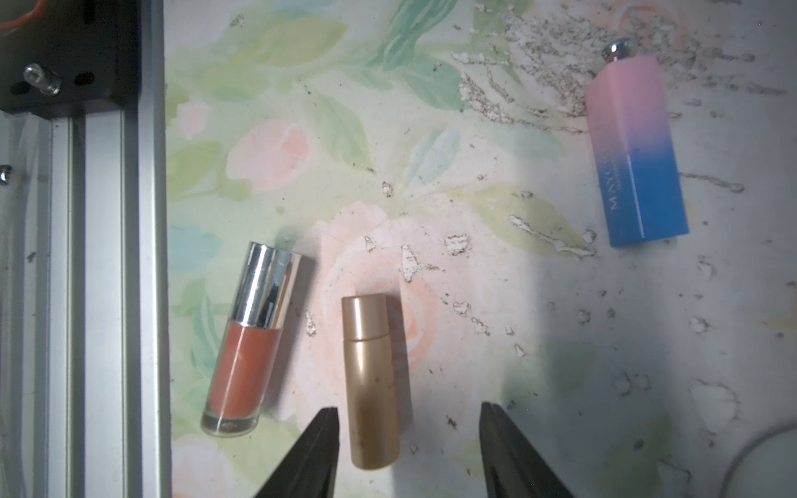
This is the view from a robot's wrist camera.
| TCP to the beige tube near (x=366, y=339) along tool axis | 2.4 centimetres |
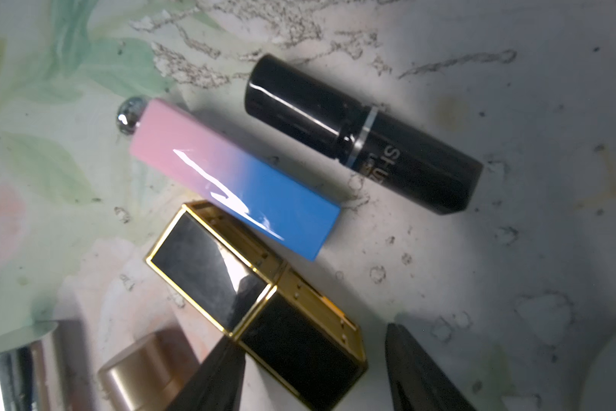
| TCP to the black lipstick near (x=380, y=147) along tool axis | 1.2 centimetres |
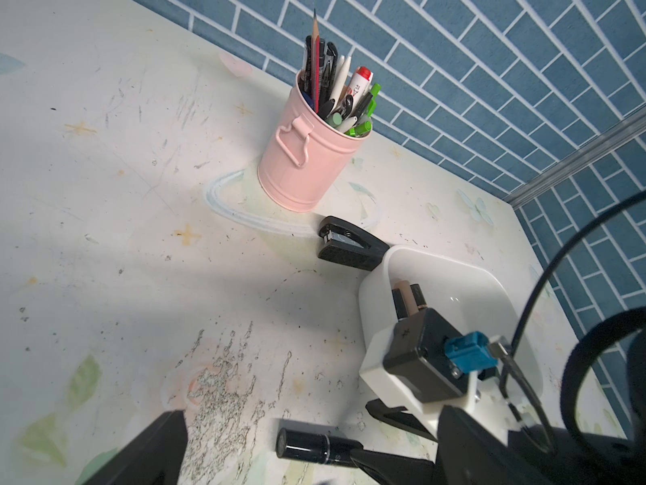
| TCP to the pen cup along tool axis | 23.2 centimetres |
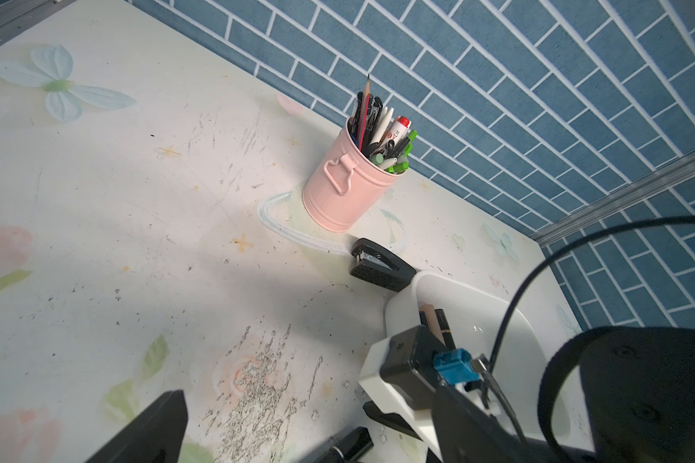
| TCP to the pen cup along tool axis | 25.1 centimetres |
